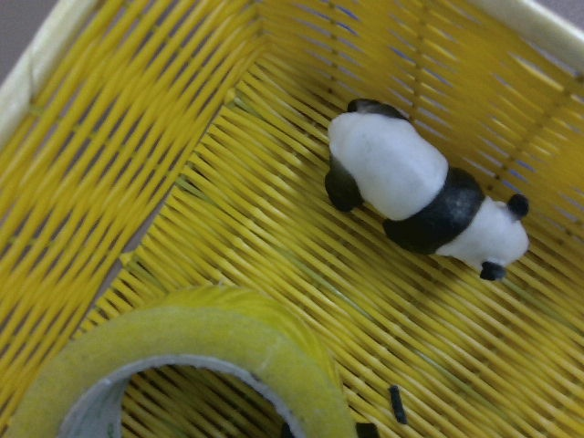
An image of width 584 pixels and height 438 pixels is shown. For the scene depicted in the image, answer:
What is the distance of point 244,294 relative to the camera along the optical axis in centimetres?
14.5

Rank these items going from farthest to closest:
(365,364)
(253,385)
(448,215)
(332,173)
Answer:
1. (365,364)
2. (332,173)
3. (448,215)
4. (253,385)

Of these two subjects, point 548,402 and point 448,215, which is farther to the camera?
point 548,402

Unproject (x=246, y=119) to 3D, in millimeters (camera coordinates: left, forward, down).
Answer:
(20, 184, -43)

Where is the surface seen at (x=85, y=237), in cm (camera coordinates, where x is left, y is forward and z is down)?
(8.2, 16.7, 0.8)

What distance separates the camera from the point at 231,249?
0.183 metres

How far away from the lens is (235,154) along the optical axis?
0.606 ft

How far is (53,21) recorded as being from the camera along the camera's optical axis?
0.130m

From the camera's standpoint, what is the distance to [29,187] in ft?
0.468

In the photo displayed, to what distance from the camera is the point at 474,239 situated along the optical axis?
0.456 ft

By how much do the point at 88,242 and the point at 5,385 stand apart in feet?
0.227

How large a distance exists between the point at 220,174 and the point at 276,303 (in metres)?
0.066

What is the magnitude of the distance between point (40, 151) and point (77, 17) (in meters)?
0.045

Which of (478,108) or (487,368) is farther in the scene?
(487,368)

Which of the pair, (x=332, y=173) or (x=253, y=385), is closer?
(x=253, y=385)

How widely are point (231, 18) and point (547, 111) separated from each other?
0.384 feet

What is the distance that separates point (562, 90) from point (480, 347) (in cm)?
10.3

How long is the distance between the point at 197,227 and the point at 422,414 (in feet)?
0.405

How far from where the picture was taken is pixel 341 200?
169 millimetres

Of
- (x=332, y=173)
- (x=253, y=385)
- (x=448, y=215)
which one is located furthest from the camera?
(x=332, y=173)

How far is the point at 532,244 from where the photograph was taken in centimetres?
17.2

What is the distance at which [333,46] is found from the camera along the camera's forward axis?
6.49 inches

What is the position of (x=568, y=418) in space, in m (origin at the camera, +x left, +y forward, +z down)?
(-0.110, 0.167, 0.080)
